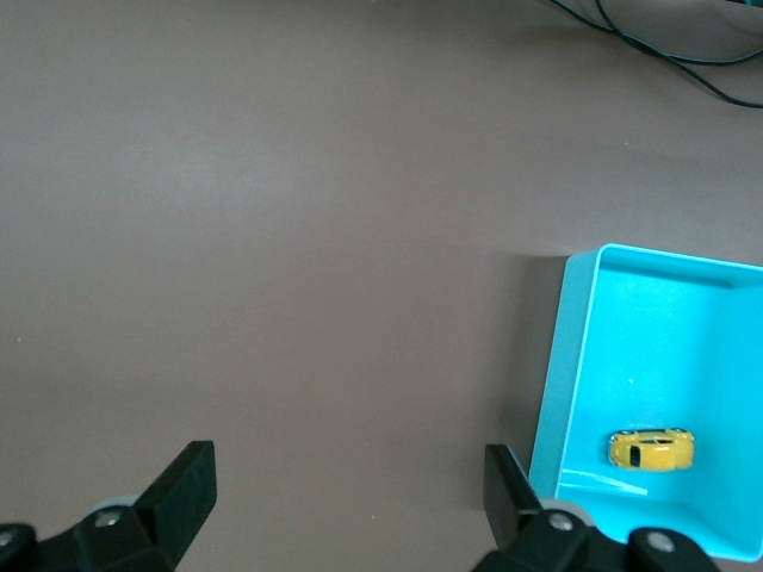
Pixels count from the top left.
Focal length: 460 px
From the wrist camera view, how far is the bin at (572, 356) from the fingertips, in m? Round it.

Approximately 0.42 meters.

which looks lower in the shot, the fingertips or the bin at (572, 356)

The fingertips.

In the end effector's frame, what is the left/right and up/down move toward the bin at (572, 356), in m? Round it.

Right 0.22 meters; down 0.06 meters.

